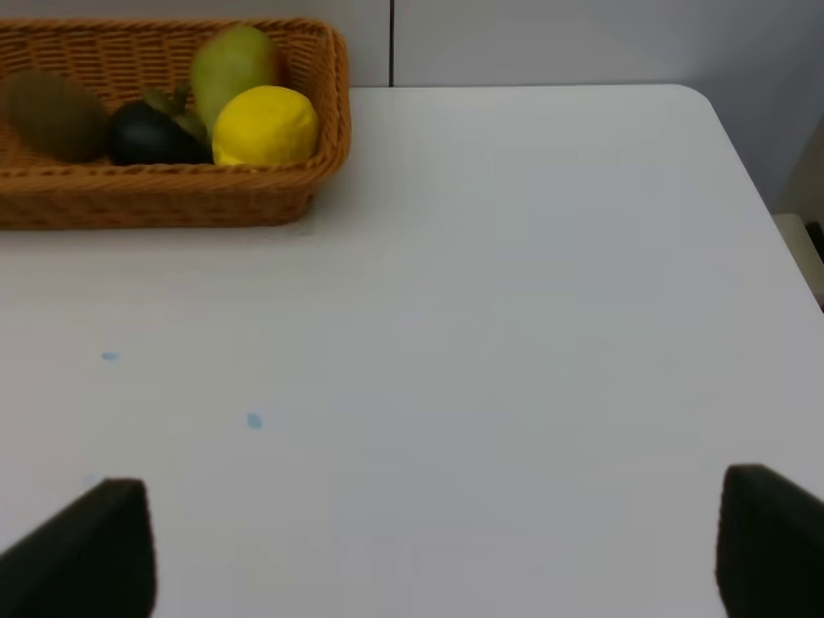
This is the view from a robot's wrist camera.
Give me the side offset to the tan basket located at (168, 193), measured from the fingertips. left by 155 mm
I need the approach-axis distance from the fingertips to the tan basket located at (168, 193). ~379 mm
